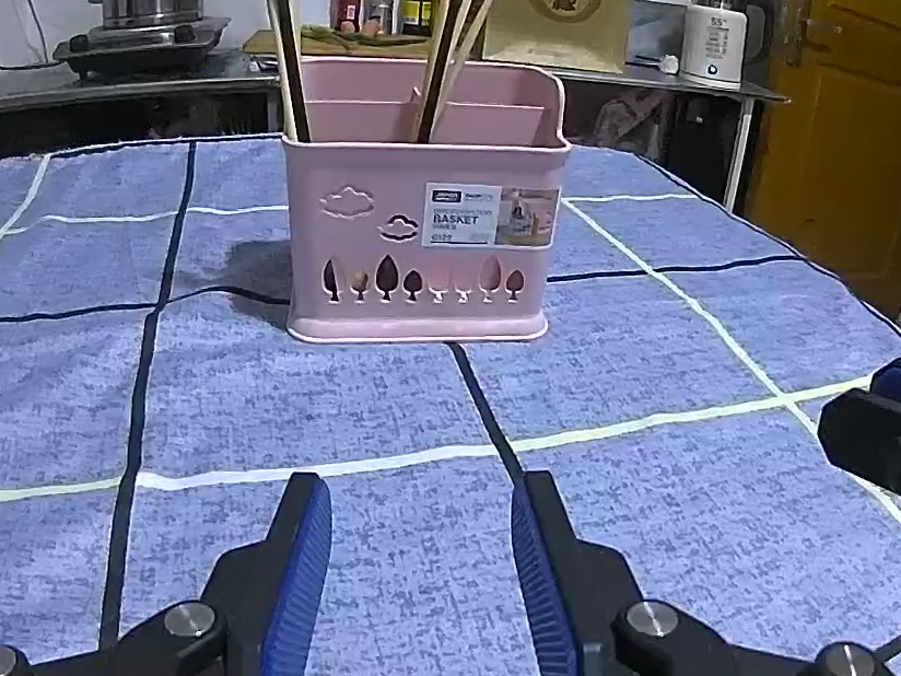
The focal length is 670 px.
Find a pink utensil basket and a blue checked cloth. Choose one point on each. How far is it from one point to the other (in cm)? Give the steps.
Pink utensil basket: at (407, 240), depth ≈ 34.4 cm
Blue checked cloth: at (60, 383), depth ≈ 29.9 cm
Offset across the image ≈ 18.7 cm
Depth offset = 34.4 - 29.9 = 4.5 cm
Distance = √(offset across the image² + depth offset²) = √(18.7² + 4.5²) = 19.2 cm
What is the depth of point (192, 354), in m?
0.333
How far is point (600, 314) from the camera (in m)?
0.397
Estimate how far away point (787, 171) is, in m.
1.509
